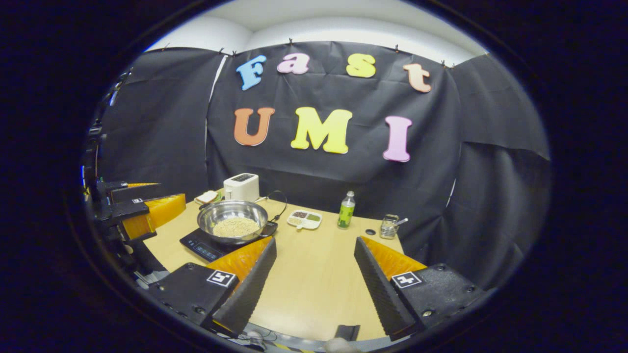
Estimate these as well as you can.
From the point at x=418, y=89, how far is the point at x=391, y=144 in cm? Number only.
51.6
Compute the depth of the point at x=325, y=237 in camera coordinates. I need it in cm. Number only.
64.6
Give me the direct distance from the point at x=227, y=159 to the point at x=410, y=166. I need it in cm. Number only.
124.3
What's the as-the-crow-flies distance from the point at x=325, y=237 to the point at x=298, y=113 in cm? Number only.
84.6
